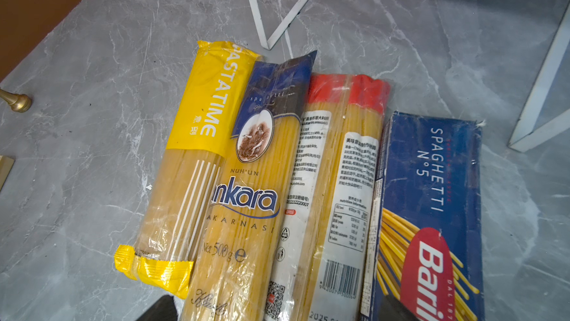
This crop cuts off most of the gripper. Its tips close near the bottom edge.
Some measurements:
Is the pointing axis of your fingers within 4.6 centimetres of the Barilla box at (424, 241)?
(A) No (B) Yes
A
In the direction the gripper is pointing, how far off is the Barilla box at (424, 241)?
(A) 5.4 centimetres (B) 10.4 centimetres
A
